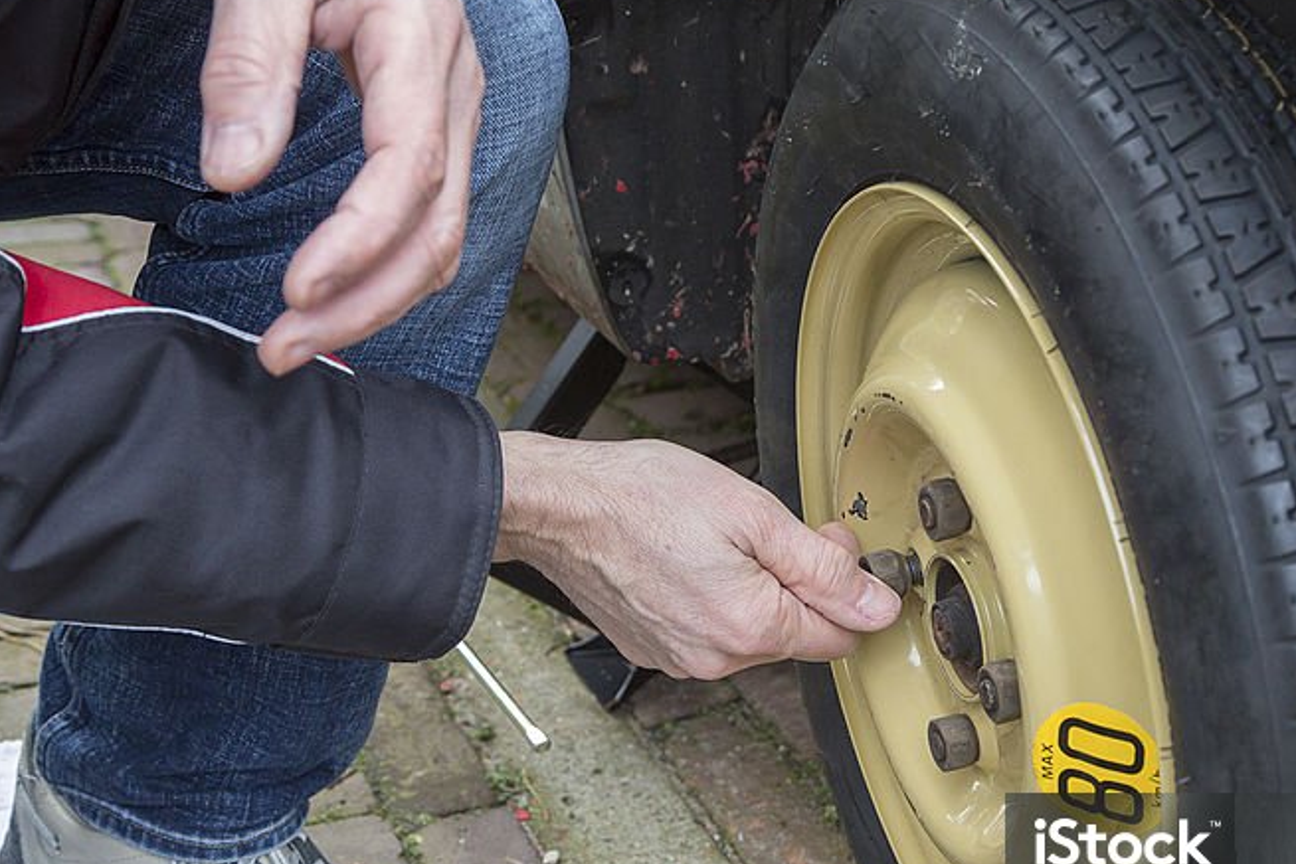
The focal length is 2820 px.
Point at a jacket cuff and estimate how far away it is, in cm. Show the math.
Location: (414, 526)
Opposite edges: (386, 657), (444, 390)
Apparent size = sqrt((444 - 386)^2 + (657 - 390)^2) = 273 px
Actual size: about 11.2 cm
Depth = focal length * actual size / apparent size = 2820 * 11.2 / 273 = 115.7 cm
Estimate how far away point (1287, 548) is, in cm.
103.7
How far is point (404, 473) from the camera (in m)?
1.143
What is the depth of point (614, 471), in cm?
124.1
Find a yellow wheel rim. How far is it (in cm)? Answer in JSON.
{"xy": [1016, 566], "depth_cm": 117.2}
